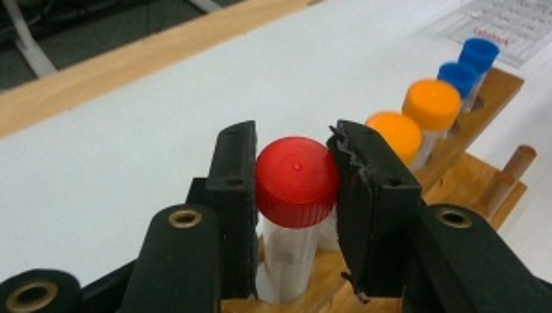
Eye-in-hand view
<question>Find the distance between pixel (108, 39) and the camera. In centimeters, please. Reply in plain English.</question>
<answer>Pixel (108, 39) is at a depth of 157.7 centimeters.</answer>
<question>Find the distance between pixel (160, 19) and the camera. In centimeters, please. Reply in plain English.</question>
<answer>Pixel (160, 19) is at a depth of 170.4 centimeters.</answer>
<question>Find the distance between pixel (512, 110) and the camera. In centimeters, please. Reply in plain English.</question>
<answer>Pixel (512, 110) is at a depth of 35.9 centimeters.</answer>
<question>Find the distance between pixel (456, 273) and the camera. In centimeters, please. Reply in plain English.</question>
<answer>Pixel (456, 273) is at a depth of 5.9 centimeters.</answer>
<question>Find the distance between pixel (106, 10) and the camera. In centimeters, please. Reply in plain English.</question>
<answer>Pixel (106, 10) is at a depth of 175.1 centimeters.</answer>
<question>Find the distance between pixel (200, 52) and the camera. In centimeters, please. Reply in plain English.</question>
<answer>Pixel (200, 52) is at a depth of 44.9 centimeters.</answer>
